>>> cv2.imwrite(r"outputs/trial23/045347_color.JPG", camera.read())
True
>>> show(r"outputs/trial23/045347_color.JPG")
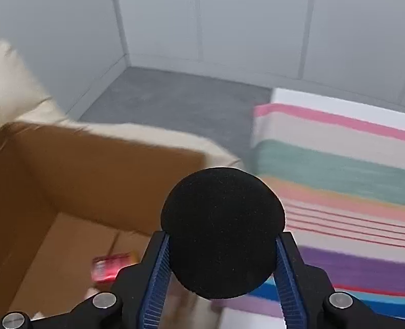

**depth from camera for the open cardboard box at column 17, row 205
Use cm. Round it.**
43

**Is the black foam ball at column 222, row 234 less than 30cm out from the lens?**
yes

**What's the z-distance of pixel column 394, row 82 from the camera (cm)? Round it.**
112

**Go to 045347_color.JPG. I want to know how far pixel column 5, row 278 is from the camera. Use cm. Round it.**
41

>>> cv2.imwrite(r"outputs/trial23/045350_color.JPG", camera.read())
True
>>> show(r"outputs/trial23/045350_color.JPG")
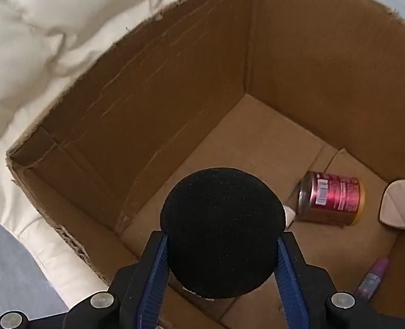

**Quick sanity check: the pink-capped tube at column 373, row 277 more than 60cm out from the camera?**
no

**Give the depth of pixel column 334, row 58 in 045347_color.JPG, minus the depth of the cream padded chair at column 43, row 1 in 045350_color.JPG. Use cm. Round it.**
90

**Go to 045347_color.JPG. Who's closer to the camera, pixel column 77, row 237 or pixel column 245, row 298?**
pixel column 245, row 298

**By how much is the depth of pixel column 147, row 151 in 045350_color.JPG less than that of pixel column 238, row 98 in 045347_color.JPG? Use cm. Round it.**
104

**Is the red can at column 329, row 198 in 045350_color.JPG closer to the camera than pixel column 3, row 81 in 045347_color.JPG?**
yes

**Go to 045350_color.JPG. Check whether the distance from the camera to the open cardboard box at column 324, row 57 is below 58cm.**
yes

